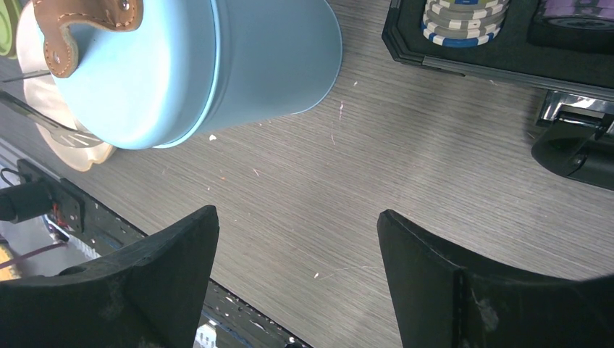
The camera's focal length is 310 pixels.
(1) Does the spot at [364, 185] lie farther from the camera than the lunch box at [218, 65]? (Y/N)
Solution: Y
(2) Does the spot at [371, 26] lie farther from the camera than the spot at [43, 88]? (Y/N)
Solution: N
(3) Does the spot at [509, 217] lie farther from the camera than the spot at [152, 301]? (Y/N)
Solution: Y
